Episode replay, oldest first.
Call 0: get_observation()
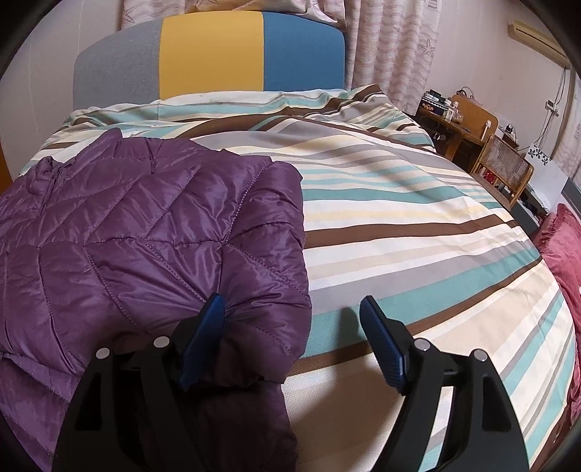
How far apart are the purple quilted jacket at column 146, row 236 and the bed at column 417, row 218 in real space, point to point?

Somewhere around 0.237 m.

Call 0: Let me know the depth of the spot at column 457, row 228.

About 0.208 m.

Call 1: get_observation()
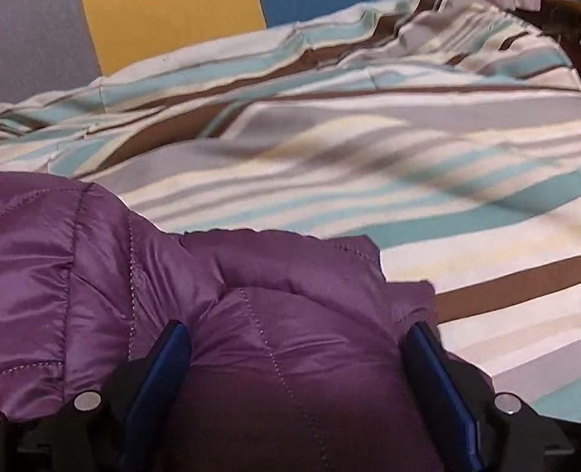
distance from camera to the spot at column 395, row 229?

Somewhere near 0.202 m.

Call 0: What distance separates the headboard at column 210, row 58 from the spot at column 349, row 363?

The distance is about 0.886 m.

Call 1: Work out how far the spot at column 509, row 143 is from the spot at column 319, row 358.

I'd say 0.230 m.

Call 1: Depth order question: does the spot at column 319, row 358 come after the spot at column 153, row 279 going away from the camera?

no

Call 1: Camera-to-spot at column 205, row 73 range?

The camera is 0.702 m from the spot at column 205, row 73.

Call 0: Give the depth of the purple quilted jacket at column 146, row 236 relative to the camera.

Around 0.116 m.

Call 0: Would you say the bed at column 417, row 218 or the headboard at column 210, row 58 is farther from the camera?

The headboard is the more distant one.

